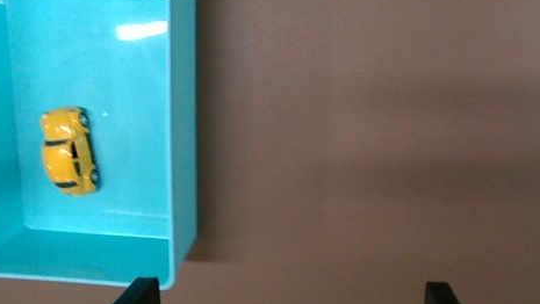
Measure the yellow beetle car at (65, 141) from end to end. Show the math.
Actual size ≈ 10.3 cm
Endpoints: (59, 108), (75, 194)
Size in pixels = sqrt((75 - 59)^2 + (194 - 108)^2) = 87 px
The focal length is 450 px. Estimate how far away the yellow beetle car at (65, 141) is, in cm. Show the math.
Distance from the camera = focal length * actual size / size in pixels = 450 * 10.3 / 87 = 53.3 cm
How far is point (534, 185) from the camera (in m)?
0.52
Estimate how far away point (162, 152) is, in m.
0.54
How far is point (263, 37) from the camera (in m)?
0.51
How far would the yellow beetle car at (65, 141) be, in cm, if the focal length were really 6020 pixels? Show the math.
Distance from the camera = focal length * actual size / size in pixels = 6020 * 10.3 / 87 = 712.7 cm
